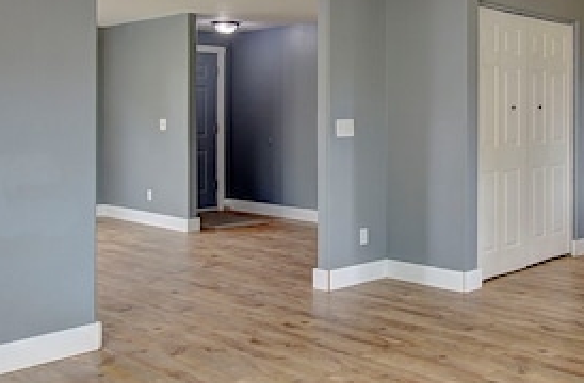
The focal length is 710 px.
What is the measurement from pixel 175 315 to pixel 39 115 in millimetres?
1559

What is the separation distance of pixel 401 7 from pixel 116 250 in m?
3.56

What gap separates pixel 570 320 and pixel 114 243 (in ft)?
15.2

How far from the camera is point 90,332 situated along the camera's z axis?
4.03m

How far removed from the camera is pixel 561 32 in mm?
5809

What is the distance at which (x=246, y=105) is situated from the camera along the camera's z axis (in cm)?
949

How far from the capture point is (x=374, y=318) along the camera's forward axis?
4416mm

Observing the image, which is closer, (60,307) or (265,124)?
(60,307)

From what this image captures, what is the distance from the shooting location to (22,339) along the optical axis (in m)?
3.79

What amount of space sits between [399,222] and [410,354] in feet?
5.87

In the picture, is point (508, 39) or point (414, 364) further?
point (508, 39)

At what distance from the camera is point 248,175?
9.56 metres

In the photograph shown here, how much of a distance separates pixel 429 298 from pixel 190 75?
4.06 metres

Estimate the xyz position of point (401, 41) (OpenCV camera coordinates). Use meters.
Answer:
(0.83, -1.14, 5.25)

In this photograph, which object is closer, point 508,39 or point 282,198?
point 508,39

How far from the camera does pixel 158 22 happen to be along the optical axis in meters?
8.15

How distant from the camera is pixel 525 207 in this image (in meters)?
5.55

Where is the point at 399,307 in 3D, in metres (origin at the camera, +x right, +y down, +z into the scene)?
(0.71, 0.75, 4.63)

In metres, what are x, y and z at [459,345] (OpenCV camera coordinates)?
(0.91, 0.83, 3.81)

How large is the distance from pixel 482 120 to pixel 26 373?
3.26m

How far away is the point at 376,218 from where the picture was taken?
5.42 metres

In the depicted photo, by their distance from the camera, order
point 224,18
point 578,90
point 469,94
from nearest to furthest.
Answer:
point 469,94, point 578,90, point 224,18

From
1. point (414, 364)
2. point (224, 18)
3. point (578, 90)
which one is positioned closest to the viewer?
point (414, 364)
